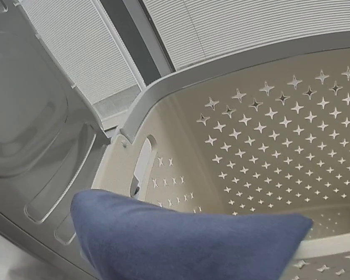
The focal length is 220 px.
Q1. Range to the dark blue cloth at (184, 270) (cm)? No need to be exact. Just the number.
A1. 9

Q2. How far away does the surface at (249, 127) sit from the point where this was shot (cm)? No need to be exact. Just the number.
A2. 34

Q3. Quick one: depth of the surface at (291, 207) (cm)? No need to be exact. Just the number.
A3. 43

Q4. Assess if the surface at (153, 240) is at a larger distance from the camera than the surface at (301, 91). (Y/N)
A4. N

